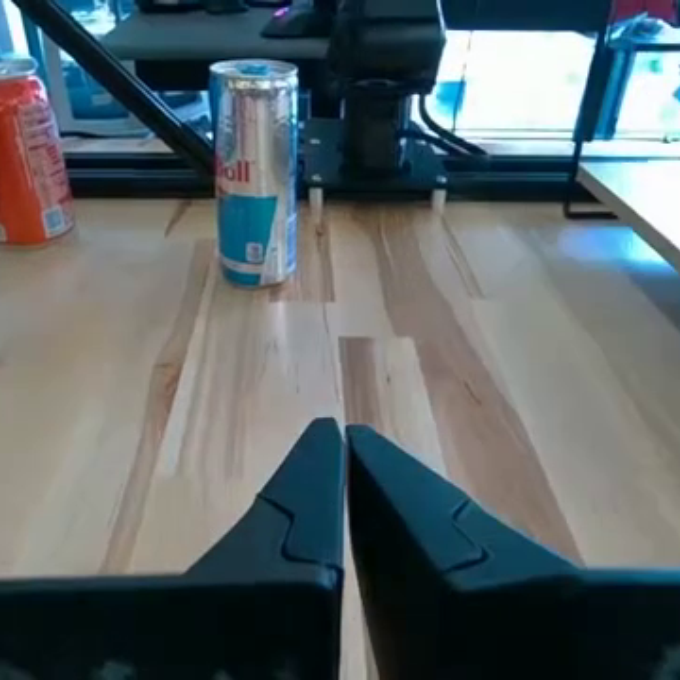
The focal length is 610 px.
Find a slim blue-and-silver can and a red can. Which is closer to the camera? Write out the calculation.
Slim blue-and-silver can: at (254, 84), depth ≈ 34.5 cm
Red can: at (6, 125), depth ≈ 40.6 cm
Comparison: 34.5 < 40.6
Answer: slim blue-and-silver can
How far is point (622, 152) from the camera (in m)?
0.66
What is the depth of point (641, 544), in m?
0.24
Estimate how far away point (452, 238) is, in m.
0.48
